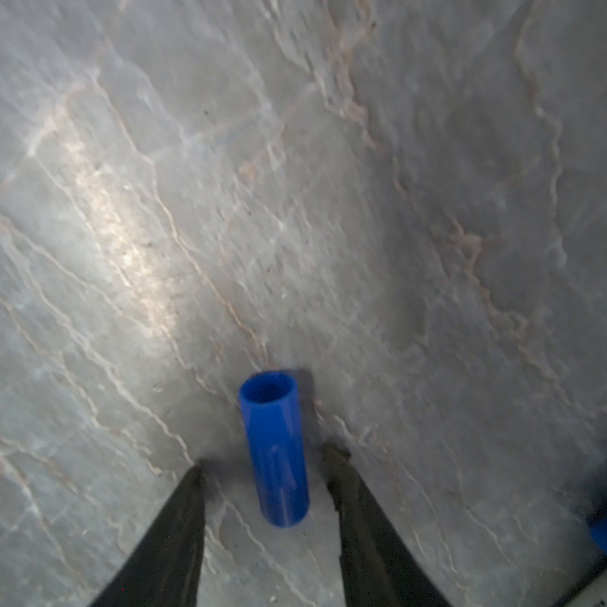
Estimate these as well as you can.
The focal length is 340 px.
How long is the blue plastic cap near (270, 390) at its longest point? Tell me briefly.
The estimate for the length of the blue plastic cap near (270, 390) is 0.039 meters.
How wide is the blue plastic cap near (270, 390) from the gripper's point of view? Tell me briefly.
In reality, the blue plastic cap near (270, 390) is 0.013 meters wide.
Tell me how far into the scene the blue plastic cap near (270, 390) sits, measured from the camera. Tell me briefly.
The blue plastic cap near (270, 390) is at a depth of 0.085 meters.
